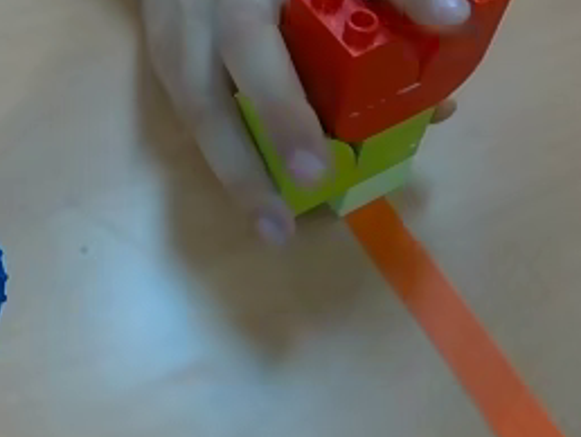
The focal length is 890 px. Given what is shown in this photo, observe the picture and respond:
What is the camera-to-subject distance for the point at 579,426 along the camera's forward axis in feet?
0.987

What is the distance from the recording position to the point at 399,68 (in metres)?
0.262

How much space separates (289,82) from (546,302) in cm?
13.3

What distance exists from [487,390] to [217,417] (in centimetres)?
9.2

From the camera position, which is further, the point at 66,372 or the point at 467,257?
the point at 467,257

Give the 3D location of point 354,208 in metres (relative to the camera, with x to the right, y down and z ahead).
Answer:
(0.024, -0.004, 0.332)

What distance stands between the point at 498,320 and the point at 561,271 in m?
0.035

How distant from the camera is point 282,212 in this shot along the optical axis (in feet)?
0.953

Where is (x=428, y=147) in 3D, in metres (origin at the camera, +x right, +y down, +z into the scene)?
(0.055, -0.028, 0.356)

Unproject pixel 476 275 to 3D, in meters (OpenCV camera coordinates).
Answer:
(0.068, 0.021, 0.327)

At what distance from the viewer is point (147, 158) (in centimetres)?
33.4

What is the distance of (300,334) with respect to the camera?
305 millimetres

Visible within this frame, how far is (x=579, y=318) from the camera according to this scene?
0.324 meters

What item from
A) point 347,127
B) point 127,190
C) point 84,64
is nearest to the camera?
point 347,127

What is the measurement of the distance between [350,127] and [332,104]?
1.2cm

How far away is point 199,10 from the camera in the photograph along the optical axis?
294mm

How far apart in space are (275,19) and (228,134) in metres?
0.040

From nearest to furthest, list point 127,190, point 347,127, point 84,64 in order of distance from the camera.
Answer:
point 347,127
point 127,190
point 84,64

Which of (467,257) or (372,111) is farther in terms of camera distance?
(467,257)

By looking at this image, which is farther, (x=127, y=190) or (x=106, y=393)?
(x=127, y=190)

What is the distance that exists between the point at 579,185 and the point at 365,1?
0.144 metres

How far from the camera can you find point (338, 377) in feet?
0.978

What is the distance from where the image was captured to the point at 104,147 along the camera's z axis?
33.5 cm
